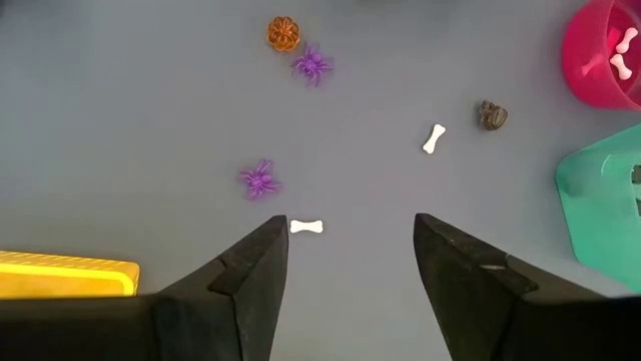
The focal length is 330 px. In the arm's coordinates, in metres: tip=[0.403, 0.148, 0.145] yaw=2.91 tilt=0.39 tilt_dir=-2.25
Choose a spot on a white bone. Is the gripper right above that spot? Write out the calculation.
White bone: at (307, 228)
Where the gripper would land: (300, 201)
Error right in the picture ≈ 0.005 m
Error up in the picture ≈ -0.020 m
Picture right, in the arm's axes = (cos(yaw), sin(yaw)) = (cos(2.91), sin(2.91)) = (-0.973, 0.230)
Picture up, in the arm's axes = (-sin(yaw), cos(yaw)) = (-0.230, -0.973)
Move = error right × picture right + error up × picture up = 0.005 × (-0.973, 0.230) + (-0.020) × (-0.230, -0.973) = (0.000, 0.021) m
New position = tip + move = (0.403, 0.148) + (0.000, 0.021) = (0.403, 0.169) m
Distance to move = √(0.000² + 0.021²) = 0.021 m
Lined up (within 0.02 m)? 0.021 ≥ 0.02, so no
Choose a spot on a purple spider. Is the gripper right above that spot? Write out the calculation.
Purple spider: at (258, 178)
Where the gripper would land: (300, 201)
Error right in the picture ≈ -0.032 m
Error up in the picture ≈ 0.017 m
Picture right, in the arm's axes = (cos(yaw), sin(yaw)) = (cos(2.91), sin(2.91)) = (-0.973, 0.230)
Picture up, in the arm's axes = (-sin(yaw), cos(yaw)) = (-0.230, -0.973)
Move = error right × picture right + error up × picture up = -0.032 × (-0.973, 0.230) + 0.017 × (-0.230, -0.973) = (0.027, -0.024) m
New position = tip + move = (0.403, 0.148) + (0.027, -0.024) = (0.430, 0.124) m
Distance to move = √(0.027² + (-0.024)²) = 0.036 m
Lined up (within 0.02 m)? 0.036 ≥ 0.02, so no
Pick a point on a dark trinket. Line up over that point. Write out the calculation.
Dark trinket: at (491, 115)
Where the gripper would land: (300, 201)
Error right in the picture ≈ 0.157 m
Error up in the picture ≈ 0.071 m
Picture right, in the arm's axes = (cos(yaw), sin(yaw)) = (cos(2.91), sin(2.91)) = (-0.973, 0.230)
Picture up, in the arm's axes = (-sin(yaw), cos(yaw)) = (-0.230, -0.973)
Move = error right × picture right + error up × picture up = 0.157 × (-0.973, 0.230) + 0.071 × (-0.230, -0.973) = (-0.169, -0.033) m
New position = tip + move = (0.403, 0.148) + (-0.169, -0.033) = (0.234, 0.115) m
Distance to move = √((-0.169)² + (-0.033)²) = 0.172 m
Lined up before the move (within 0.02 m)? 0.172 ≥ 0.02, so no
